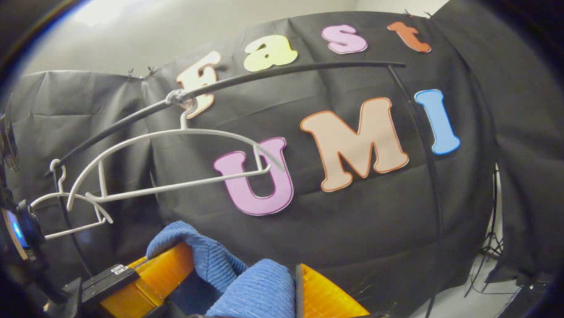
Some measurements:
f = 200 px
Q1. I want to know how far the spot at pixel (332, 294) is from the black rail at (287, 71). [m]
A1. 0.371

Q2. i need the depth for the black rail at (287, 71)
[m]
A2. 0.336

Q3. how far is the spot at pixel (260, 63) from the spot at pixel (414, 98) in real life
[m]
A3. 0.638

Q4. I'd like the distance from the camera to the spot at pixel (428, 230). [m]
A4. 0.562

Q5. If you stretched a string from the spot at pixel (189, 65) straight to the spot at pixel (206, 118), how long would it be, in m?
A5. 0.410

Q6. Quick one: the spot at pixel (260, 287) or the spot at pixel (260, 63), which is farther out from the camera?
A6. spot at pixel (260, 63)

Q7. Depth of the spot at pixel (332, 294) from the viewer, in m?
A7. 0.085

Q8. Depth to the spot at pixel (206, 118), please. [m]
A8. 0.777

